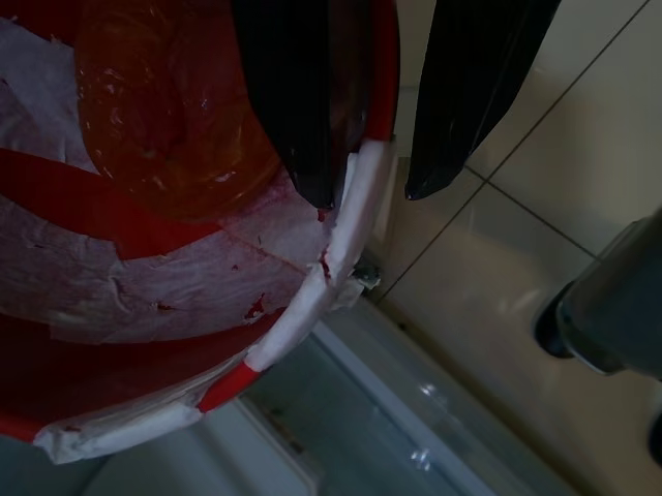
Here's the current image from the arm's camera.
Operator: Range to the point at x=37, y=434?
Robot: Its depth is about 9.8 cm.
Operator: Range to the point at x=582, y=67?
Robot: Its depth is about 56.6 cm.
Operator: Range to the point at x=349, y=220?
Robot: Its depth is about 7.7 cm.
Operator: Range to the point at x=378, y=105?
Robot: Its depth is about 7.6 cm.
